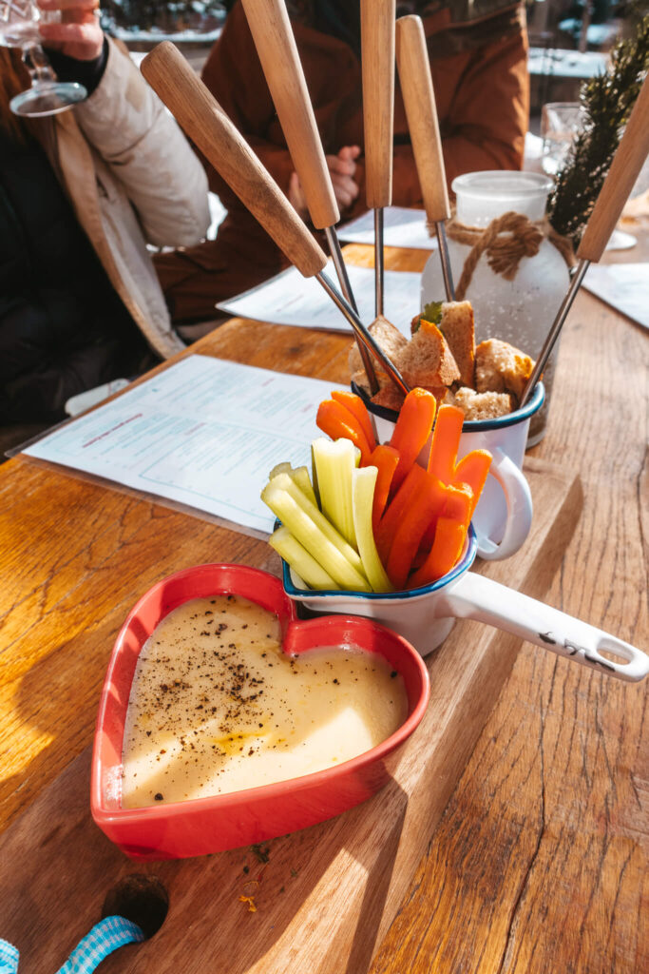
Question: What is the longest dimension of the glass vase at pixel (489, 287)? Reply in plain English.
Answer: Roughly 6.5 inches at its longest.

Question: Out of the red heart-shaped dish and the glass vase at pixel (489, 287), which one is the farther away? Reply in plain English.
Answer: I think the glass vase.

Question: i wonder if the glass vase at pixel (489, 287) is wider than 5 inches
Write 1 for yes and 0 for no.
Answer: 0

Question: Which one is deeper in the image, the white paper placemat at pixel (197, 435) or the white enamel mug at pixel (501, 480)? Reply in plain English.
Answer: It would be the white paper placemat.

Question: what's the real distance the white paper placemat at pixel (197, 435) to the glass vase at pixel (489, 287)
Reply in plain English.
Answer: Just about 8.8 inches.

